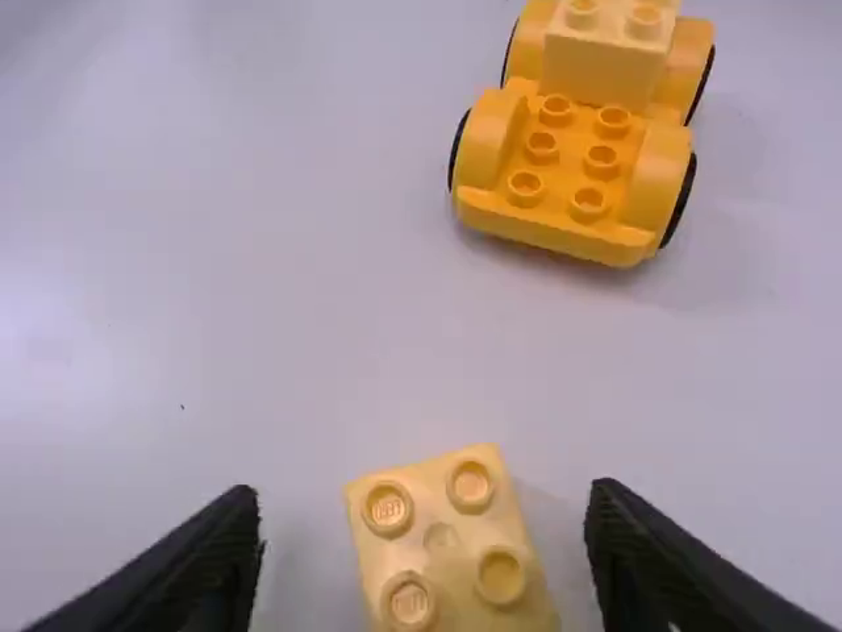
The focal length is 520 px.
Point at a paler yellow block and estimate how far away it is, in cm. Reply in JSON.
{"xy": [449, 560], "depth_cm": 9.4}
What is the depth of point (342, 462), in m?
0.124
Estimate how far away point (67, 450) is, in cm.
12.9
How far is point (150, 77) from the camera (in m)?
0.203
